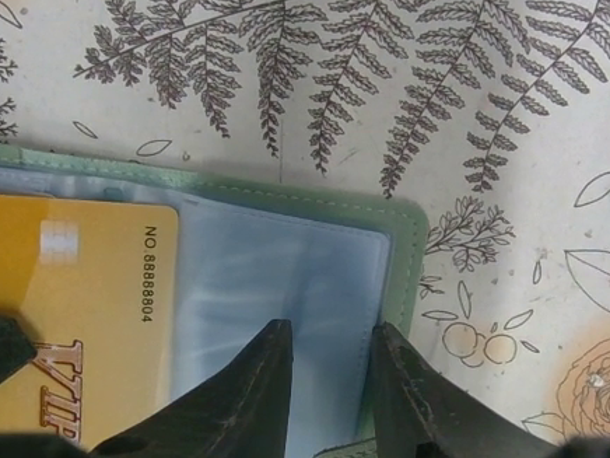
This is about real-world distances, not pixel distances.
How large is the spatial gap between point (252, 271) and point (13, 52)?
8.0 cm

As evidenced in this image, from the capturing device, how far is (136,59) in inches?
5.98

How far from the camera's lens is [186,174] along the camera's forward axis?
0.507ft

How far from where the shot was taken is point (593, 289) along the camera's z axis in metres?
0.15

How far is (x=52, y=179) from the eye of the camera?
0.16 m

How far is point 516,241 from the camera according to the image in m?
0.15

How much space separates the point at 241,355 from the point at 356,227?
0.161ft

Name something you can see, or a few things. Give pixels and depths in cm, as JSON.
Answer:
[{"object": "grey-green case", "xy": [410, 247], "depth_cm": 15.1}, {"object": "orange credit card", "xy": [51, 278], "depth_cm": 14.9}]

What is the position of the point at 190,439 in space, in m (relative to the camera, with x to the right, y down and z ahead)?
(-0.014, 0.027, 0.076)

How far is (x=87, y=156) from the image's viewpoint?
0.16 meters

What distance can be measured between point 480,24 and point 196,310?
0.10 m

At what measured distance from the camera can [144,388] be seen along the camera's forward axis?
157mm

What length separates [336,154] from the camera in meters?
0.15

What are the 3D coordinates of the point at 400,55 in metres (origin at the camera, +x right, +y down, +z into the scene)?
(0.023, -0.041, 0.144)
